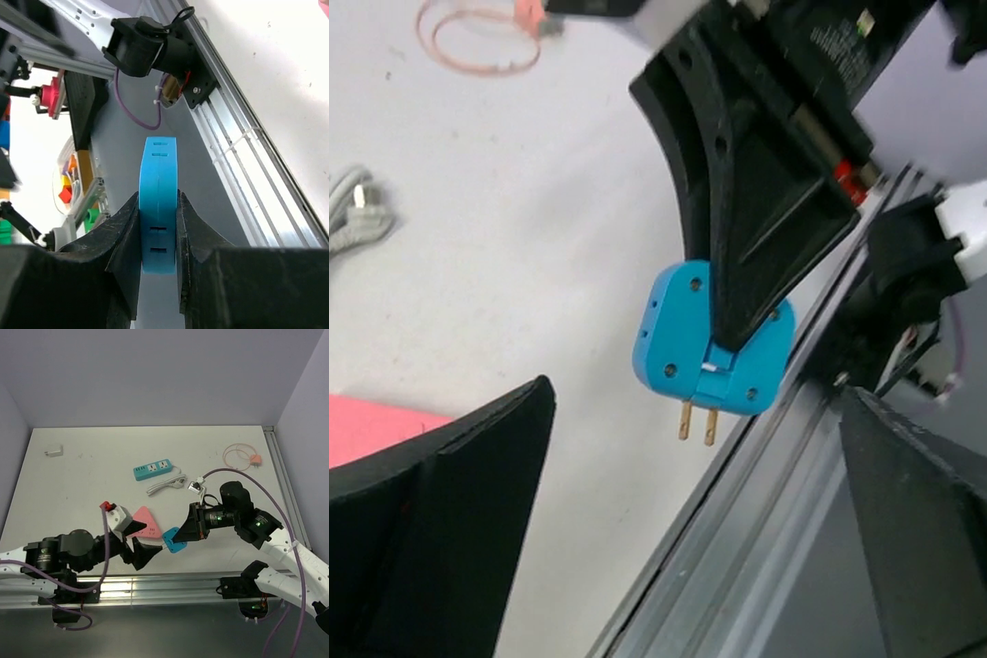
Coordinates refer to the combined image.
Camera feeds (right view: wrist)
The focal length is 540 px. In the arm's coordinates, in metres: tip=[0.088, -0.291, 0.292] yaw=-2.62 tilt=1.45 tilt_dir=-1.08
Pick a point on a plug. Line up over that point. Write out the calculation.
Plug: pixel (672, 334)
Spot straight below the gripper: (604, 563)
Gap right in the image: about -0.001 m
Gap up in the image: about 0.049 m
Image right, in the arm's axes = (cos(yaw), sin(yaw)) = (cos(-2.62), sin(-2.62)) = (-0.867, -0.498)
Image up, in the arm's axes = (-sin(yaw), cos(yaw)) = (0.498, -0.867)
Move = gap right * image right + gap up * image up = -0.001 * (-0.867, -0.498) + 0.049 * (0.498, -0.867) = (0.025, -0.042) m
Target = tip + move = (0.088, -0.291) + (0.025, -0.042) = (0.113, -0.333) m
Distance to move = sqrt(0.025^2 + (-0.042)^2) = 0.049 m
Lined up before moving (within 0.02 m)? 0.049 >= 0.02, so no
